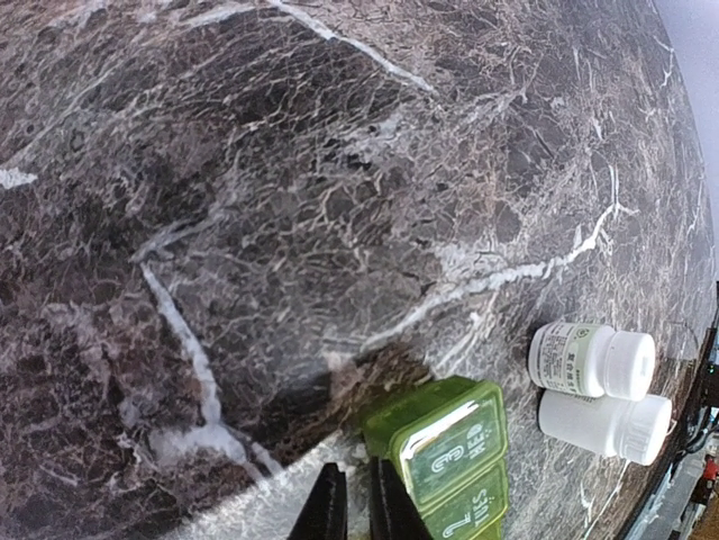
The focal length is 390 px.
Of the pair pixel <379, 440> and pixel <593, 98>, the one farther out is pixel <593, 98>.
From the camera's viewpoint, the closer of pixel <558, 111> and the organizer located at <449, 444> is the organizer located at <449, 444>.
Between pixel <229, 237> and pixel <682, 297>, the more distant from the lens is pixel <682, 297>.
The estimated depth of pixel <404, 154> from the camera is 4.6 in.
